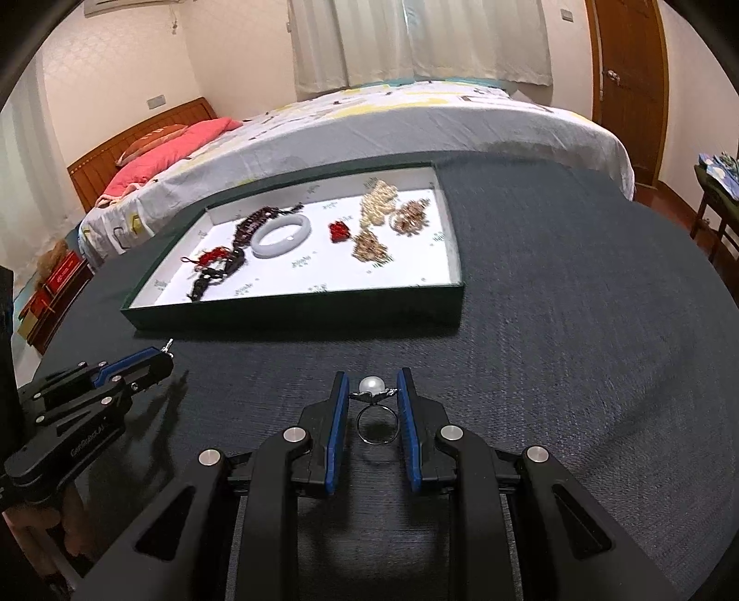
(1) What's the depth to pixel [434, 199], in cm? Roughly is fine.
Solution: approx. 29 cm
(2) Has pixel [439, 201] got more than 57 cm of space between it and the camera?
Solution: no
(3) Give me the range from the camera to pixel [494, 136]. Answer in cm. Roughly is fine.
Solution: approx. 41 cm
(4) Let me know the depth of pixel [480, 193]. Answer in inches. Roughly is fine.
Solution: approx. 12 in
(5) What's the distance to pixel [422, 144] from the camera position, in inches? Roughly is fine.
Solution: approx. 18 in
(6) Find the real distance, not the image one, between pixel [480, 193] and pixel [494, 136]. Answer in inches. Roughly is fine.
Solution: approx. 9 in
